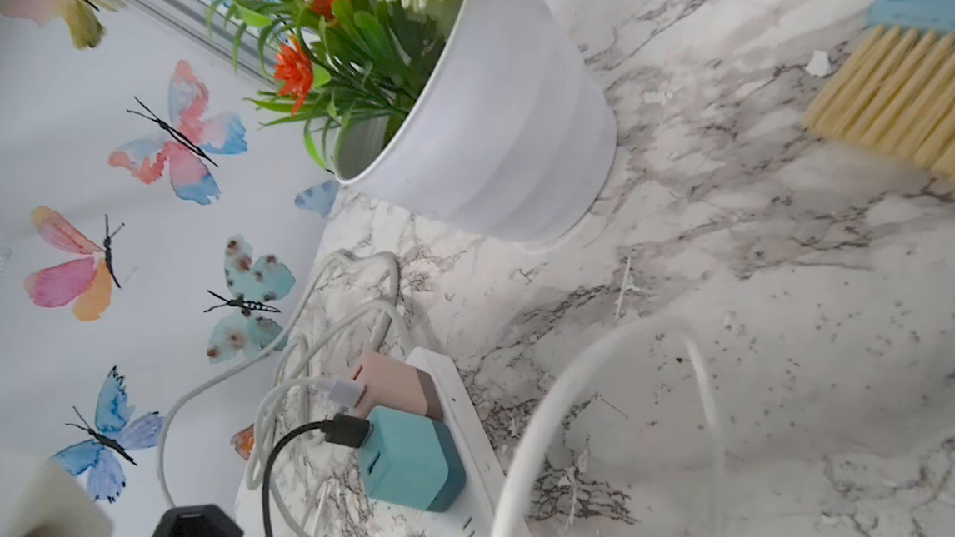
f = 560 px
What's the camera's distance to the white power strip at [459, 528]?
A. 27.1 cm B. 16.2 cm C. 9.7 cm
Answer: A.
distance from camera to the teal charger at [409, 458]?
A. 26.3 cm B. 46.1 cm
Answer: A.
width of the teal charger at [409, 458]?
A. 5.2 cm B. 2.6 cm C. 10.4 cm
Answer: A.
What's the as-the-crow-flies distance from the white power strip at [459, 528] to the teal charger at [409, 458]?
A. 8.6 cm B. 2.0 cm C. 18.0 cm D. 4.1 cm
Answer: D.
